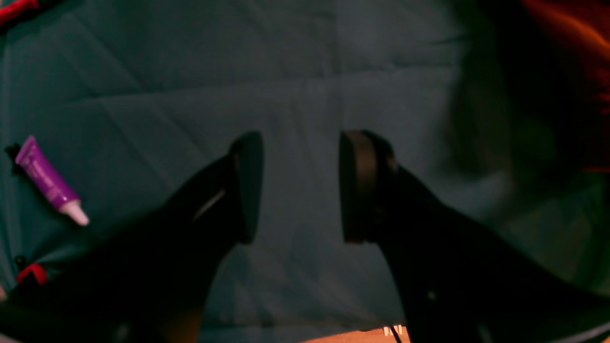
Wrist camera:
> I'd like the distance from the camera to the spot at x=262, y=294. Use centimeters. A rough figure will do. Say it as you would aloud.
eighteen centimetres
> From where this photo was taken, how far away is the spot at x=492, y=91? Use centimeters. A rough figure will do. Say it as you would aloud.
sixteen centimetres
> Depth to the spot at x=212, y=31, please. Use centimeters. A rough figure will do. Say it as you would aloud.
eighteen centimetres
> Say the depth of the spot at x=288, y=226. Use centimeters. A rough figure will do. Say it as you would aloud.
eighteen centimetres
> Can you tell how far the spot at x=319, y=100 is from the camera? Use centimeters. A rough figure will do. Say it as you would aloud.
eighteen centimetres
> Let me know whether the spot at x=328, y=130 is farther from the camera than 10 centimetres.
yep
